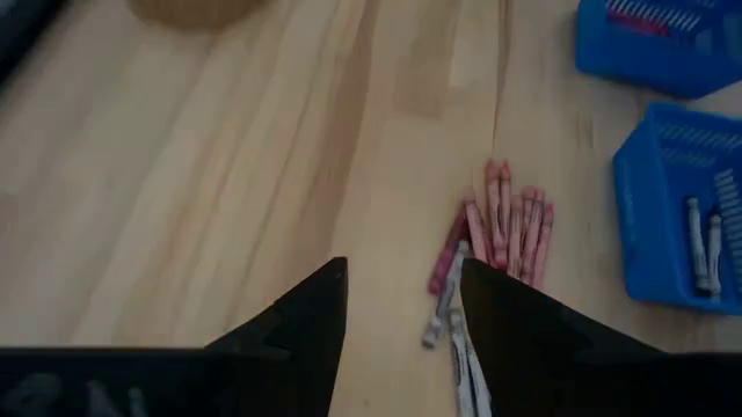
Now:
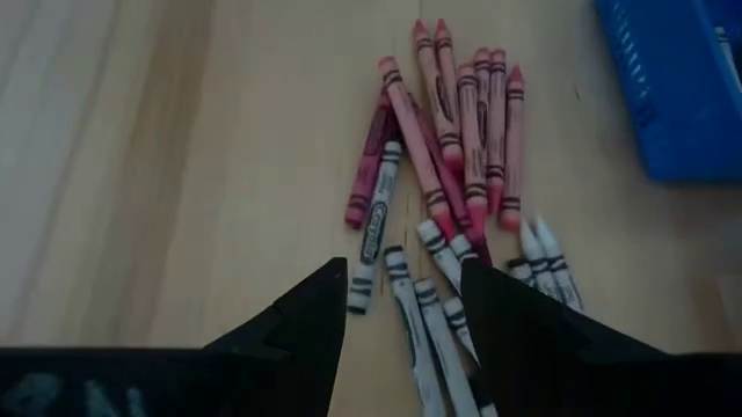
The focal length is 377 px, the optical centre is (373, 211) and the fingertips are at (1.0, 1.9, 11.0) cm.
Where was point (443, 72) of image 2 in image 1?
[502, 201]
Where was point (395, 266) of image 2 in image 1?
[455, 322]
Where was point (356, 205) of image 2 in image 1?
[435, 279]
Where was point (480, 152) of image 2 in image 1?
[518, 259]
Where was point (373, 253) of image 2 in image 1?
[443, 312]
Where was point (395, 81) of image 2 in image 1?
[471, 203]
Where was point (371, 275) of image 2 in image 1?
[440, 325]
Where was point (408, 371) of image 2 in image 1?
[454, 388]
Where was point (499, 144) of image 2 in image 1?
[531, 255]
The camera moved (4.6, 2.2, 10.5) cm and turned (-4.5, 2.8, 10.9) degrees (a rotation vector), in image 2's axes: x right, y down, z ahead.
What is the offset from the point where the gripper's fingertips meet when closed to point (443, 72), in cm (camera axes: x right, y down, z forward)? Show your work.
Match in image 1: (502, 201)
Lens distortion: small
Corrected for the turn = (502, 201) rotated by (4.5, -2.8, -10.9) degrees = (476, 149)
Parallax in y = 149 - 72 = 77 px
Pixels from centre = 149 - 211 = -62 px
Depth = (focal length * move down - pixels from centre * move ahead) / parallax = (377 * 2.2 - (-62) * 10.5) / 77 = (829.4 - (-651)) / 77 = 1480.4 / 77 = 19.2 cm
Right of the camera = (x - centre x) * depth / focal length = (443 - 373) * 19.2 / 377 = 3.6 cm
Down from the camera = (y - centre y) * depth / focal length = (72 - 211) * 19.2 / 377 = -7.1 cm
From the fingertips = (right, down, depth) - fingertips = (3.6, -7.1, 19.2) - (1.0, 1.9, 11.0) = (2.6, -9.0, 8.2) cm
If I closed now, would that point be between the fingertips? no
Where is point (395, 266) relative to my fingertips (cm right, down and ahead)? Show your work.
Match in image 1: (455, 322)
Lens distortion: small
Corrected for the turn = (455, 322) rotated by (4.5, -2.8, -10.9) degrees = (451, 275)
Parallax in x = 451 - 395 = 56 px
Pixels from centre = 451 - 373 = 78 px
Depth = (focal length * move right - pixels from centre * move ahead) / parallax = (377 * 4.6 - 78 * 10.5) / 56 = (1734.2 - 819) / 56 = 915.2 / 56 = 16.3 cm
Right of the camera = (x - centre x) * depth / focal length = (395 - 373) * 16.3 / 377 = 1.0 cm
Down from the camera = (y - centre y) * depth / focal length = (266 - 211) * 16.3 / 377 = 2.4 cm
From the fingertips = (right, down, depth) - fingertips = (1.0, 2.4, 16.3) - (1.0, 1.9, 11.0) = (0.0, 0.5, 5.3) cm
If I closed now, would that point be between the fingertips? no
